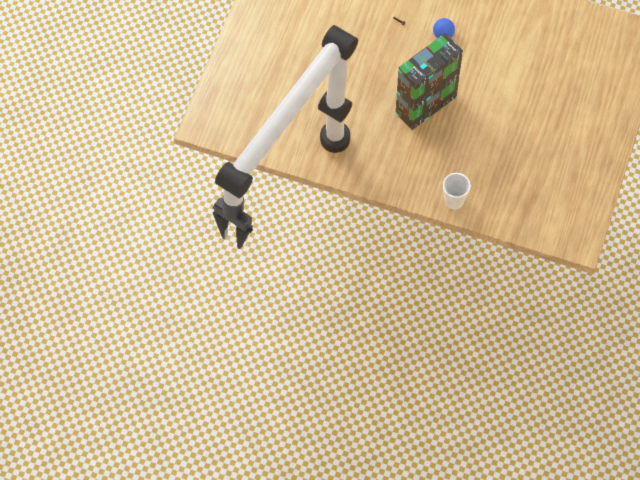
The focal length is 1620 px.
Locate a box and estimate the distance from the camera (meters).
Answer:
(428, 81), 3.825 meters

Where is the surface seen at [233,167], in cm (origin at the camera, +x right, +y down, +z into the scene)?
(-18.6, -15.6, 348.1)

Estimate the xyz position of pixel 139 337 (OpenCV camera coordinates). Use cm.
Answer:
(-53.1, 28.7, 477.2)

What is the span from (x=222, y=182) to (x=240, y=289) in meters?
1.382

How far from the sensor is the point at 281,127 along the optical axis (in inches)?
138.53

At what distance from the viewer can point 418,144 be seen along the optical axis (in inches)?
156.62

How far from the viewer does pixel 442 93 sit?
3.945m

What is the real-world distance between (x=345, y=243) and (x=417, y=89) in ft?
3.756

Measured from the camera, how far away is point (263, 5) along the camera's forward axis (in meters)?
4.148

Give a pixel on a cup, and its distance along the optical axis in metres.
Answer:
[455, 190], 3.909 metres

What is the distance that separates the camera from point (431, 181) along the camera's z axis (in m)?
3.936

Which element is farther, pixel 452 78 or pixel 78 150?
pixel 78 150

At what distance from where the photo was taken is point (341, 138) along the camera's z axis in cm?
394.4

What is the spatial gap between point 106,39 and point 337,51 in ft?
5.871

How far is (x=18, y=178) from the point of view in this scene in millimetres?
4992

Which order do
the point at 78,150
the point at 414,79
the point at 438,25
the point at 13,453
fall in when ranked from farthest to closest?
the point at 78,150
the point at 13,453
the point at 438,25
the point at 414,79

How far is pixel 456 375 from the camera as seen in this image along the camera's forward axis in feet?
15.463

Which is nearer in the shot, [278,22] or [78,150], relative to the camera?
[278,22]

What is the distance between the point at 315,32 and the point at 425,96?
395 mm
